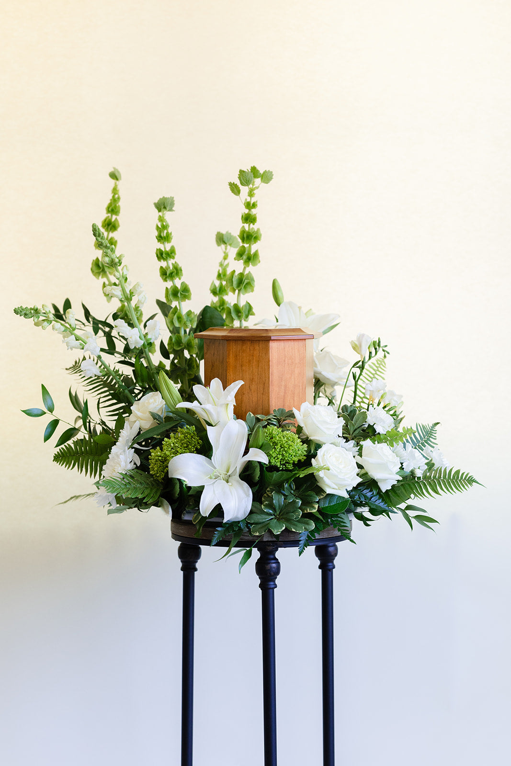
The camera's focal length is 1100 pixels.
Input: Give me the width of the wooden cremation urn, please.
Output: 0.7 ft.
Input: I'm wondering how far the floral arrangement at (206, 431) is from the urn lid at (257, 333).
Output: 0.6 ft.
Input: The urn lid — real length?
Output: 0.7 ft.
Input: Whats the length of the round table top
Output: 0.9 ft.
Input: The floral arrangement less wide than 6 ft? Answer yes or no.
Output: Yes.
